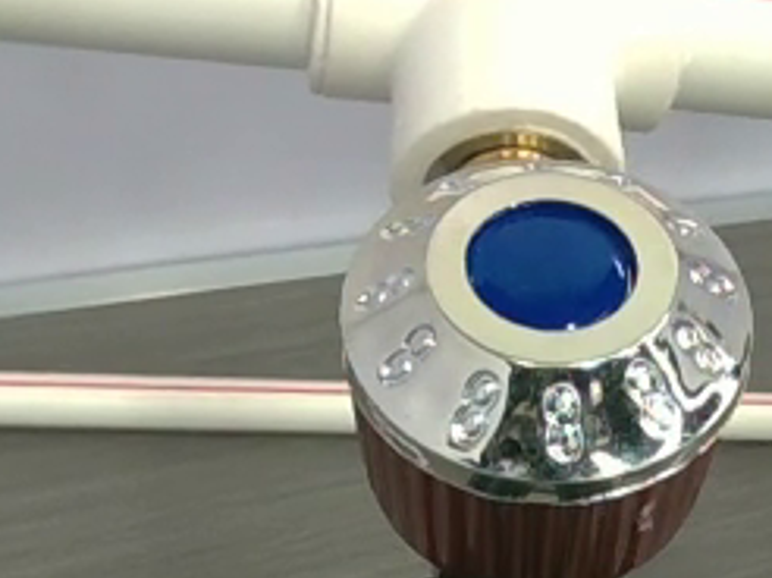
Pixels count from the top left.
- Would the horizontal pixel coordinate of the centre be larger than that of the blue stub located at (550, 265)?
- No.
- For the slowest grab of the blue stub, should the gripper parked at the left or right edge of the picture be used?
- Left.
